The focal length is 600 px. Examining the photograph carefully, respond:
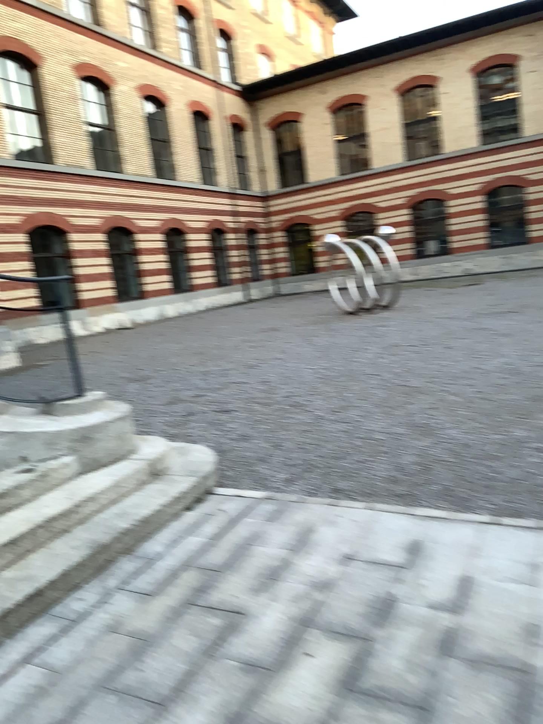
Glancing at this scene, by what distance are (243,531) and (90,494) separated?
95 centimetres

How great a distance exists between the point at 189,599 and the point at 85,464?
145cm

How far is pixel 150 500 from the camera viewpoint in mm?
3785

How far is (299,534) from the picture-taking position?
11.2 ft

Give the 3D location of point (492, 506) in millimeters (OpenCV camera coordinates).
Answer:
(1324, 909, 3584)

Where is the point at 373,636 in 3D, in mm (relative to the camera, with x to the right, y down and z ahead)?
(421, 1153, 2451)

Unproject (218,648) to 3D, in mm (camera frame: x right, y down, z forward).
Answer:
(-217, 1216, 2486)

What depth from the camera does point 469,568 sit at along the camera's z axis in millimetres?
2887

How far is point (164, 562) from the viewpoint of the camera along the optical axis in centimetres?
324

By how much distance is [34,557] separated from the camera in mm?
3139

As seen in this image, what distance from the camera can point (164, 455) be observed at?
431 cm

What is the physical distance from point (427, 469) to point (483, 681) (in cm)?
218

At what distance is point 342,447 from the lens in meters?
4.88

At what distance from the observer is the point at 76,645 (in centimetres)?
260

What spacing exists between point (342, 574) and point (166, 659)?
94cm

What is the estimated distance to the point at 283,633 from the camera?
253 cm
